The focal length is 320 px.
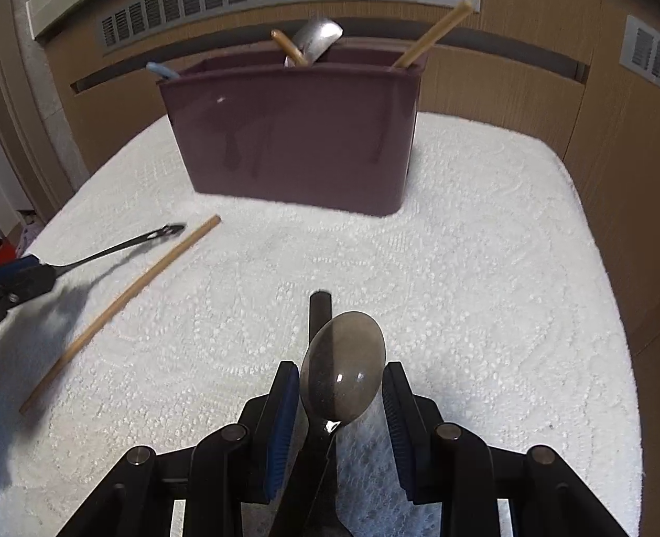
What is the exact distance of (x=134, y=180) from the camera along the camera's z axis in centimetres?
29.2

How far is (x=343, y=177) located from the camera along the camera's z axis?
0.206 m

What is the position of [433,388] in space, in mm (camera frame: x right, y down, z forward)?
(48, 56, 138)

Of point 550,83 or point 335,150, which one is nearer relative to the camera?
point 335,150

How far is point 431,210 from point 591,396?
6.53 inches

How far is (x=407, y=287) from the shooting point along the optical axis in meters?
0.180

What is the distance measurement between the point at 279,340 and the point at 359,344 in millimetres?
53

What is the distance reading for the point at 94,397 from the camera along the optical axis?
0.137m

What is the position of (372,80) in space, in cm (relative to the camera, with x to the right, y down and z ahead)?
(2.2, -10.1, 15.1)

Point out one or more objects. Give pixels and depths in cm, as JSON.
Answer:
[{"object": "black utensil", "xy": [320, 306], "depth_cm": 16.9}, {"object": "maroon utensil holder", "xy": [295, 136], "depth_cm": 19.2}, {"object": "metal spoon", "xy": [318, 39], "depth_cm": 20.1}, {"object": "loose wooden chopstick", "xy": [121, 302], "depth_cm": 18.0}, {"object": "white textured cloth", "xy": [473, 272], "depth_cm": 18.5}]

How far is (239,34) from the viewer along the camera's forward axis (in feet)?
1.135

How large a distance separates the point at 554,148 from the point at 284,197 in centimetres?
36.4

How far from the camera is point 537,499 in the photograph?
0.048 meters

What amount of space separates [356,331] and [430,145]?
242mm

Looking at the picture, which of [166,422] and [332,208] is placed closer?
[166,422]

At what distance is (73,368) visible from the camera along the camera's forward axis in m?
0.149

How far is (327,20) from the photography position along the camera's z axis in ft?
0.645
